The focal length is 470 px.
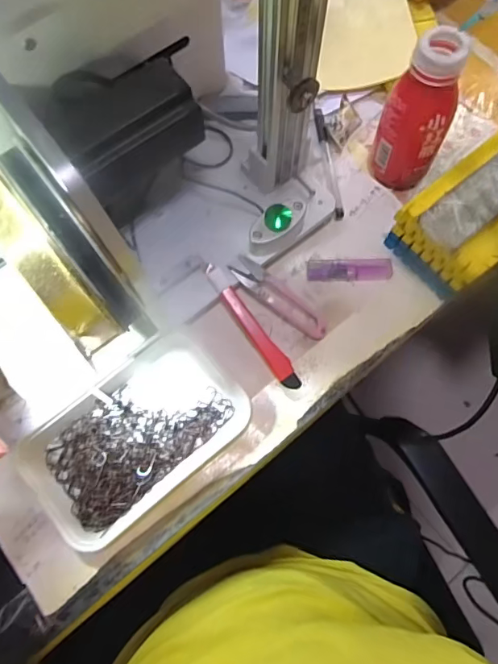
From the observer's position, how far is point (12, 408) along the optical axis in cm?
38.4

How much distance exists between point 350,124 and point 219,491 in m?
0.374

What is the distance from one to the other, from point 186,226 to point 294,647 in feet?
1.159

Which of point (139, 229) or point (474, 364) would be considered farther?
point (474, 364)

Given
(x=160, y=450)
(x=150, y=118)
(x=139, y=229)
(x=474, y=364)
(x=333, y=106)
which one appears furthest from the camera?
(x=474, y=364)

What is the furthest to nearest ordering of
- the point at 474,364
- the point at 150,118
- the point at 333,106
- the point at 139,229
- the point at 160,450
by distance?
the point at 474,364 > the point at 333,106 > the point at 139,229 > the point at 160,450 > the point at 150,118

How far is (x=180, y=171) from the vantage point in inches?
17.42

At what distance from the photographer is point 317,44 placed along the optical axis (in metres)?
0.317

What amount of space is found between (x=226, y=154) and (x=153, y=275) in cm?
14.2

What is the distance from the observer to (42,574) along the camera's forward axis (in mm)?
369

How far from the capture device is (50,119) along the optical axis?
14.10 inches

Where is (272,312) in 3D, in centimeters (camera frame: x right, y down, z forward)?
(2.2, -1.8, 43.1)

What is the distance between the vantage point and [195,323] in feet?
1.363

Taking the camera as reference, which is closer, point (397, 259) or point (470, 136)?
point (397, 259)

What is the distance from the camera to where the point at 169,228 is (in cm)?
43.6

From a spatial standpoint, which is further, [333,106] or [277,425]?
[333,106]

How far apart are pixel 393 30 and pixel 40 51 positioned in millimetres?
372

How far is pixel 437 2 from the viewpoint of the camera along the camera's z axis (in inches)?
20.64

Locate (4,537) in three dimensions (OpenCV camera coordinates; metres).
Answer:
(-0.193, 0.163, 0.370)

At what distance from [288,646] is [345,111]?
48.0 cm

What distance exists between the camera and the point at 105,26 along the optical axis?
337 millimetres

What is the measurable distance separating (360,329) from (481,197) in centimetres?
14.7

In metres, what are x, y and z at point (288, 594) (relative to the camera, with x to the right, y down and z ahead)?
(0.035, 0.232, 0.413)
